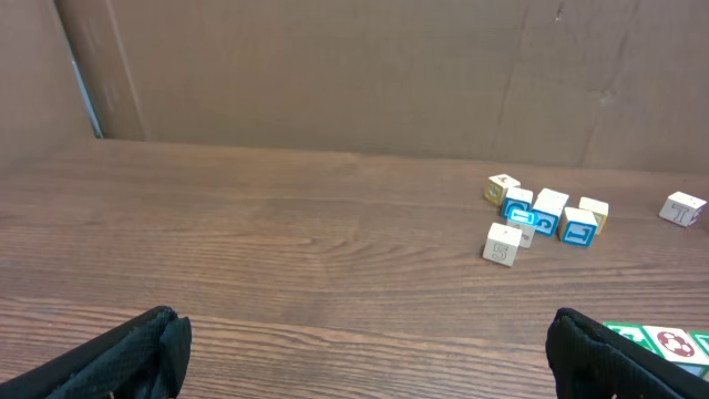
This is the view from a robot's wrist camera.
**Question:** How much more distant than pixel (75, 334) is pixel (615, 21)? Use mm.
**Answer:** 206

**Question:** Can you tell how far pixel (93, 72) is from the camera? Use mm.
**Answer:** 633

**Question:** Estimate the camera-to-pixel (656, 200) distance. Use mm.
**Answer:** 492

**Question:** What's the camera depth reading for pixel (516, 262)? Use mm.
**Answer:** 371

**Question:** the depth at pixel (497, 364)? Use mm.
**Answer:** 267

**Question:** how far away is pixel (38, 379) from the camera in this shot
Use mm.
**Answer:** 62

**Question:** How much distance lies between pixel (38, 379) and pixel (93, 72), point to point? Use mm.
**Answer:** 750

